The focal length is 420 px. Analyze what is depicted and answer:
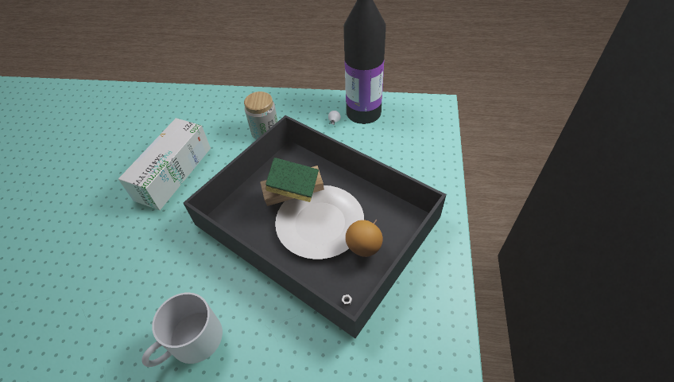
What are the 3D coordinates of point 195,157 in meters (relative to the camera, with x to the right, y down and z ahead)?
(-0.321, -0.075, 0.944)

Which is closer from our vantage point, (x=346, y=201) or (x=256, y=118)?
(x=346, y=201)

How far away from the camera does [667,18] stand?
2.410 ft

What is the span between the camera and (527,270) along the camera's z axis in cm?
133.2

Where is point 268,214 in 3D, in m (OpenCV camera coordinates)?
(-0.142, 0.048, 0.860)

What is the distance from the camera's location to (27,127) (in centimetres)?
106.5

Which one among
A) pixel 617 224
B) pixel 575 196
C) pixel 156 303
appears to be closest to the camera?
pixel 156 303

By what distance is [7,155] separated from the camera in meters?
1.005

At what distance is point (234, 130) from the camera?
1.028m

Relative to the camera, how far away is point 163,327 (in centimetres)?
67.8

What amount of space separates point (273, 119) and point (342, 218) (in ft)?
0.968

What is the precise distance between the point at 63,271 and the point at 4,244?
0.529 feet

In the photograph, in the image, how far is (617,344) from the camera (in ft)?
2.679

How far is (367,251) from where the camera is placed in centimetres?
73.7

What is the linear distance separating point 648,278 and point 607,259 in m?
0.135

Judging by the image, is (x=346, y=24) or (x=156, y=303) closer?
(x=156, y=303)

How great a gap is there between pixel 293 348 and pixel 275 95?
0.667 meters
